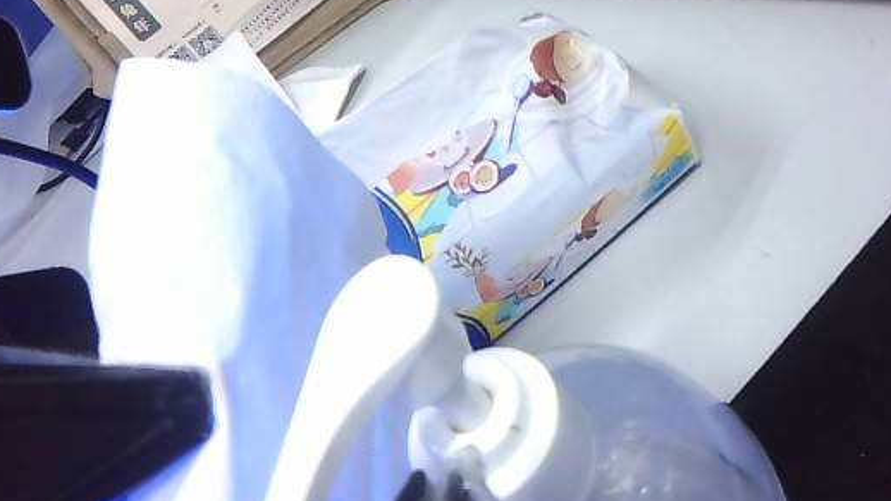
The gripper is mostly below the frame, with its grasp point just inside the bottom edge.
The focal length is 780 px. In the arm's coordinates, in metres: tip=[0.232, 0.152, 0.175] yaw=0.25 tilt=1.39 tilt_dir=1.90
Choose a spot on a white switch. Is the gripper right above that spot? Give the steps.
White switch: pixel (363, 407)
Going straight down, the gripper lands: below the image
Error right in the image ≈ -0.010 m
Error up in the image ≈ 0.010 m
Image right, in the arm's axes = (cos(yaw), sin(yaw)) = (cos(0.25), sin(0.25)) = (0.969, 0.247)
Image up, in the arm's axes = (-sin(yaw), cos(yaw)) = (-0.247, 0.969)
Move = error right × image right + error up × image up = -0.010 × (0.969, 0.247) + 0.010 × (-0.247, 0.969) = (-0.012, 0.007) m
Goal = tip + move = (0.232, 0.152) + (-0.012, 0.007) = (0.220, 0.159) m
Distance to move = √((-0.012)² + 0.007²) = 0.014 m
Lined up (within 0.02 m)? 0.014 < 0.02, so yes
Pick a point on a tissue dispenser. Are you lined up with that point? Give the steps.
Tissue dispenser: pixel (516, 173)
Going straight down, the gripper lands: below the image
Error right in the image ≈ -0.033 m
Error up in the image ≈ 0.163 m
Image right, in the arm's axes = (cos(yaw), sin(yaw)) = (cos(0.25), sin(0.25)) = (0.969, 0.247)
Image up, in the arm's axes = (-sin(yaw), cos(yaw)) = (-0.247, 0.969)
Move = error right × image right + error up × image up = -0.033 × (0.969, 0.247) + 0.163 × (-0.247, 0.969) = (-0.072, 0.150) m
Goal = tip + move = (0.232, 0.152) + (-0.072, 0.150) = (0.160, 0.302) m
Distance to move = √((-0.072)² + 0.150²) = 0.166 m
Lined up (within 0.02 m)? 0.166 ≥ 0.02, so no
